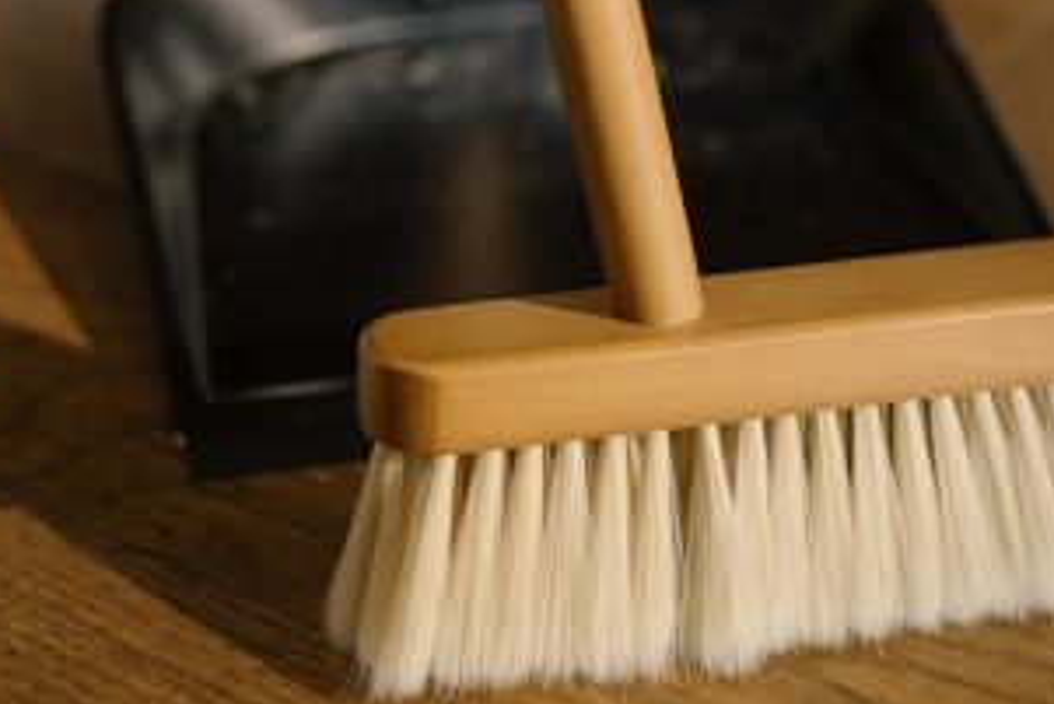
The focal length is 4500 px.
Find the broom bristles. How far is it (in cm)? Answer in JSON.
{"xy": [768, 534], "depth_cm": 123.4}
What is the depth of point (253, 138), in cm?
148.0
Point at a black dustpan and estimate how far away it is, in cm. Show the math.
Location: (460, 127)
Opposite edges: (138, 183), (957, 57)
Size in pixels = √((957 − 138)² + (183 − 57)²) = 829 px
True size ≈ 27.2 cm
Distance = focal length × true size ÷ size in pixels = 4500 × 27.2 ÷ 829 = 147.6 cm
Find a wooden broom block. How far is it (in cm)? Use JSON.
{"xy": [768, 341], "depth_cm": 120.9}
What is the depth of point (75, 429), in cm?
134.7
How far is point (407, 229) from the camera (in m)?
1.43
